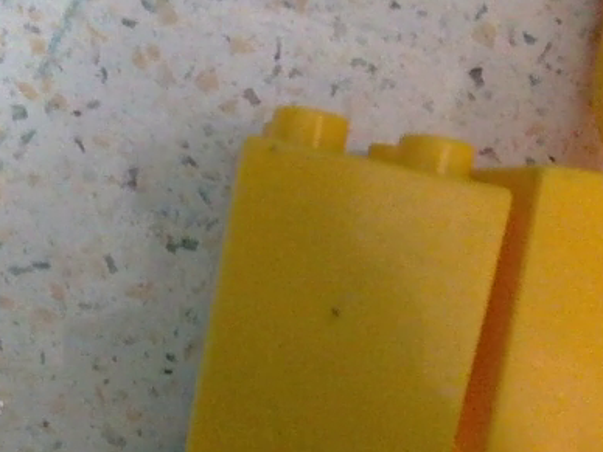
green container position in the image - not found
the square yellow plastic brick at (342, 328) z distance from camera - 7 centimetres
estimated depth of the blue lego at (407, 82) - not in view
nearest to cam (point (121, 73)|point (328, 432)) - point (328, 432)
